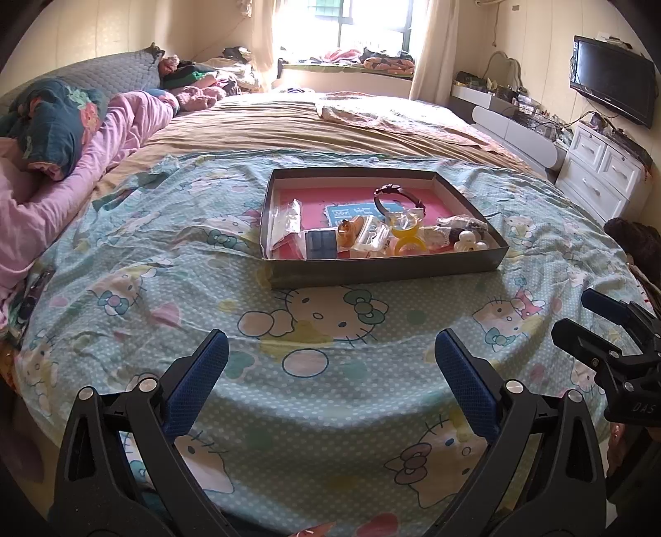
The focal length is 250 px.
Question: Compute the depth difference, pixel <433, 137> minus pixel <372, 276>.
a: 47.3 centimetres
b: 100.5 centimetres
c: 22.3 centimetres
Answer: a

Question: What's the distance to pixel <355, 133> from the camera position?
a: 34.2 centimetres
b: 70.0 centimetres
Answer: b

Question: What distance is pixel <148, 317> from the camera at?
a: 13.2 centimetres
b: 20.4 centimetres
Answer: b

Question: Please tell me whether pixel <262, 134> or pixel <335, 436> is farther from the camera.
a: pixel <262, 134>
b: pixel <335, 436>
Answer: a

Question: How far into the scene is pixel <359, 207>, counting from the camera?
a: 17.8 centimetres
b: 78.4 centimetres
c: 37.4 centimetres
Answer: c

